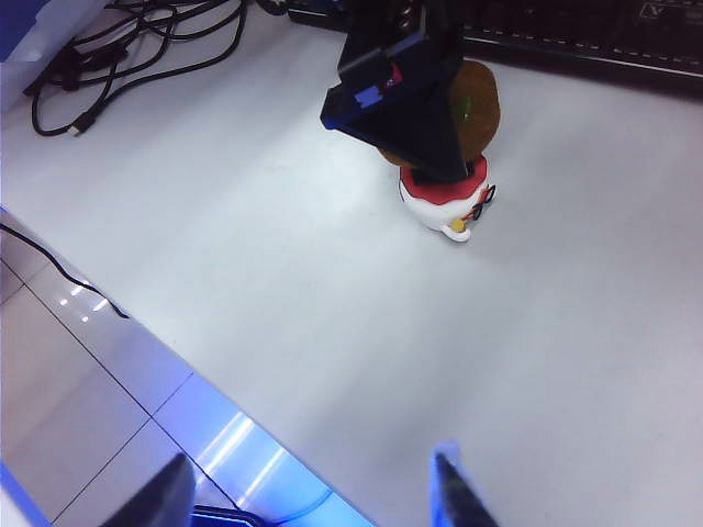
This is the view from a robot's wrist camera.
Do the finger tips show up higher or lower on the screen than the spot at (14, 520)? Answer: Higher
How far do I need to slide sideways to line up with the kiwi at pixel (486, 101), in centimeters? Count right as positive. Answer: 6.9
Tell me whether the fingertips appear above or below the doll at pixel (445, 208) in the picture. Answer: Below
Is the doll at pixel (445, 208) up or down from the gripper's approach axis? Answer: down
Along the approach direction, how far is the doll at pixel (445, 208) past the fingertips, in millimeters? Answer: 204
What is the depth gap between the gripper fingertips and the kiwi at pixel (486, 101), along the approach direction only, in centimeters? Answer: 19.6
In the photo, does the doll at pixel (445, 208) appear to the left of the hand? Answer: Nope
